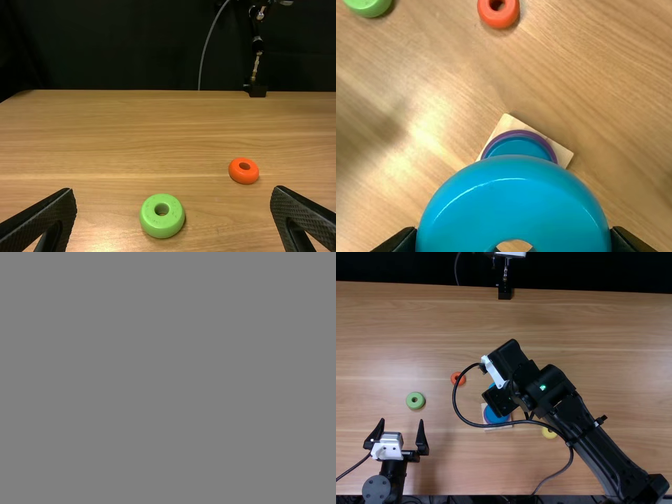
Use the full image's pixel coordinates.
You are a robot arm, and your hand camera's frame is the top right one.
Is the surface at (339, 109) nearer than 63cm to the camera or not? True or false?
true
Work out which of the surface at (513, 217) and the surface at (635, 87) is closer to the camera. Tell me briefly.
The surface at (513, 217), I think.
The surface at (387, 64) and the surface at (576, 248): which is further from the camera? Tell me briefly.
The more distant is the surface at (387, 64).
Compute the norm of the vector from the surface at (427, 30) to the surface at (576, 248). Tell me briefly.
That's roughly 28.9cm.
